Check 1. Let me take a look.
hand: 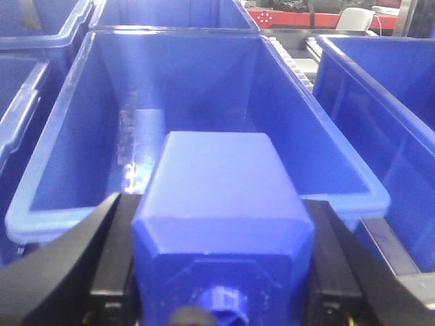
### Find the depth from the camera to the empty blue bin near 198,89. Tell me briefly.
Estimated at 27.4 inches.

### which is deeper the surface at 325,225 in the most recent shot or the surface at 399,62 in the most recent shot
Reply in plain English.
The surface at 399,62 in the most recent shot, by depth.

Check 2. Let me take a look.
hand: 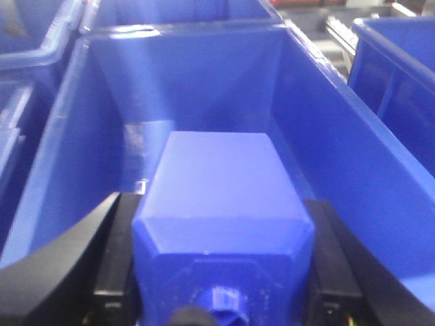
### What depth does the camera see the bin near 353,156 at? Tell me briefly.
The bin near 353,156 sits about 15.5 inches away.

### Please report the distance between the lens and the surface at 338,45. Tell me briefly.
Roughly 38.5 inches from the viewpoint.

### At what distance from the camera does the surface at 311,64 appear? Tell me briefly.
The surface at 311,64 sits about 19.0 inches away.

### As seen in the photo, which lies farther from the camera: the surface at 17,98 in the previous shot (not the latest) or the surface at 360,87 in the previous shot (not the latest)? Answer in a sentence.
The surface at 360,87 in the previous shot (not the latest) is deeper.

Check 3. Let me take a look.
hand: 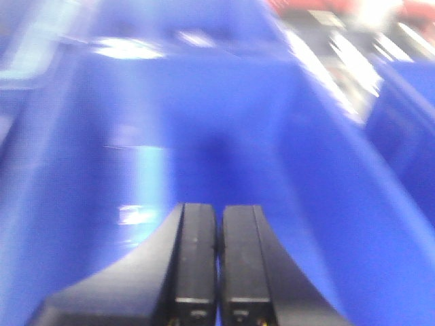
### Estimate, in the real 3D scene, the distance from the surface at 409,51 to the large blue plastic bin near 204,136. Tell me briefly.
Just about 31.0 inches.

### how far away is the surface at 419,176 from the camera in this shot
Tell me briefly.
Close to 17.7 inches.

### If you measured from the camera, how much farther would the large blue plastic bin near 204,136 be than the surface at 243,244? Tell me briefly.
19.4 inches.

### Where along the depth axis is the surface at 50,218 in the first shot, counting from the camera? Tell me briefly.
Maybe 10.4 inches.

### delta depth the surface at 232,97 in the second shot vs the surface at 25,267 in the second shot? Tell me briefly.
It's 22.2 inches farther away.

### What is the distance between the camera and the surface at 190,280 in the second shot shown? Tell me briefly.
About 2.8 inches from the camera.

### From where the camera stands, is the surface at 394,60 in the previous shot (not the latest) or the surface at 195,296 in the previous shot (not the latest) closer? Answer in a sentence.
The surface at 195,296 in the previous shot (not the latest) sits closer.

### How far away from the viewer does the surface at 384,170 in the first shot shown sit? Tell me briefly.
It's roughly 19.3 inches from the lens.

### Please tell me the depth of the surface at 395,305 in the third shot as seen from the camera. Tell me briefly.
It's about 12.2 inches away.

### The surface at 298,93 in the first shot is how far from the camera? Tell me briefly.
18.8 inches.

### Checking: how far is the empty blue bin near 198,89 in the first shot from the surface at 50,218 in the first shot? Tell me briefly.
Best guess: 18.8 inches.

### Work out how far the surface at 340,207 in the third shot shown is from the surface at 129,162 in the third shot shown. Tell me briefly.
Somewhere around 12.9 inches.

